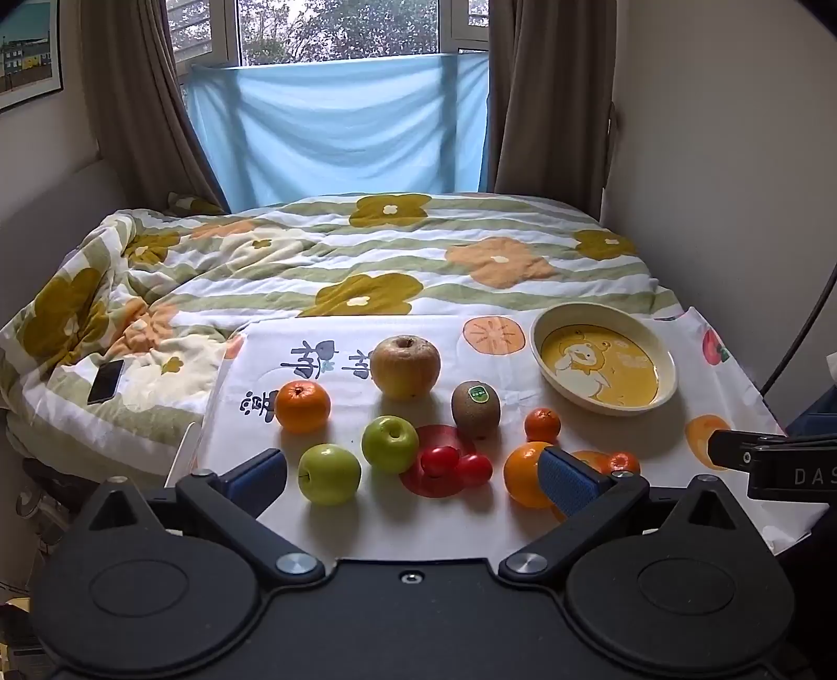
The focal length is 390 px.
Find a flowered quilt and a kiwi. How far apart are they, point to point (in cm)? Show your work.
Flowered quilt: at (155, 291), depth ~ 94.7 cm
Kiwi: at (475, 402), depth ~ 37.4 cm
Gap across the image ~ 84.4 cm
Depth gap = 94.7 - 37.4 = 57.3 cm
Total distance = sqrt(gap across the image**2 + depth gap**2) = sqrt(84.4**2 + 57.3**2) = 102.0 cm
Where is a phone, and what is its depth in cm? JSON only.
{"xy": [103, 388], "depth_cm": 67.4}
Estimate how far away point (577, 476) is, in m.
0.116
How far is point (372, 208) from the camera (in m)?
1.278
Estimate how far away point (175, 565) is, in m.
0.053
